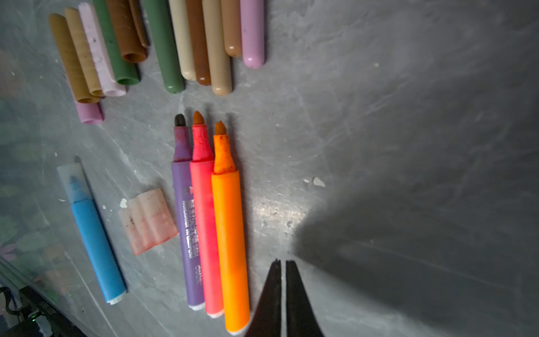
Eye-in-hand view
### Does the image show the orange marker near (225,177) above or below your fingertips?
above

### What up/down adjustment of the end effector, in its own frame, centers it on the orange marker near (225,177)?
up by 0.035 metres

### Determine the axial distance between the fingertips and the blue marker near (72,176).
about 0.095 metres

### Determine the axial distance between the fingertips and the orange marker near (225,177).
about 0.026 metres

